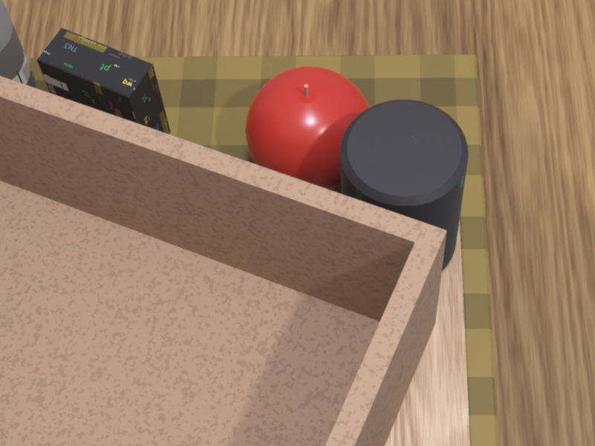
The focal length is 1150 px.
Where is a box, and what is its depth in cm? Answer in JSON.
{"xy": [103, 79], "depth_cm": 74.1}
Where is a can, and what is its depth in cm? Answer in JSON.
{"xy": [407, 163], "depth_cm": 66.0}
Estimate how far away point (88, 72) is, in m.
0.74
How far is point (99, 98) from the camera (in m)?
0.76
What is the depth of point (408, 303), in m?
0.60
